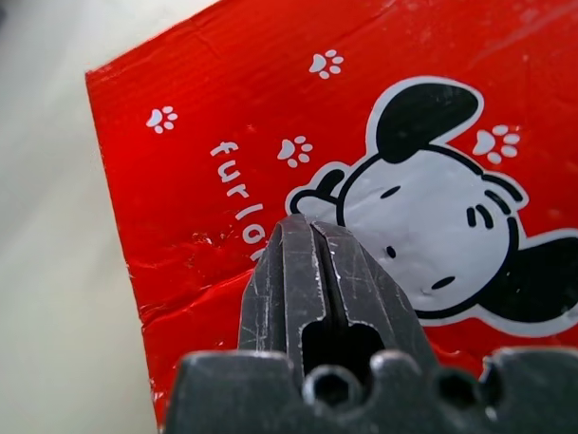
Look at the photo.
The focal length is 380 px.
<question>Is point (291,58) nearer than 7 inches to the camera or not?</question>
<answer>yep</answer>
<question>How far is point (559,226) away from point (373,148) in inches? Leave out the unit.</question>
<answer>2.1</answer>
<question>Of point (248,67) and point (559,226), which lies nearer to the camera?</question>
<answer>point (559,226)</answer>
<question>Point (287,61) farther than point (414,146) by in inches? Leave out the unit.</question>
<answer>0.8</answer>
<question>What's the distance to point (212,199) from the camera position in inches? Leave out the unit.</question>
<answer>5.1</answer>
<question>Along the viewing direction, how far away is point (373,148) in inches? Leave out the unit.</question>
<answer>4.7</answer>
